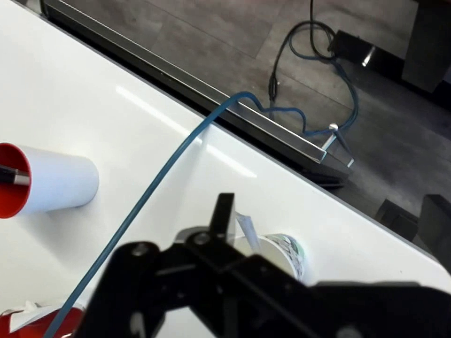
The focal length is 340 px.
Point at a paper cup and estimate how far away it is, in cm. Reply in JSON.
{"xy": [63, 174], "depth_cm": 44.4}
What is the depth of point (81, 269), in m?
0.512
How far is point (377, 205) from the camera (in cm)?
121.4
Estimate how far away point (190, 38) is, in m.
1.454
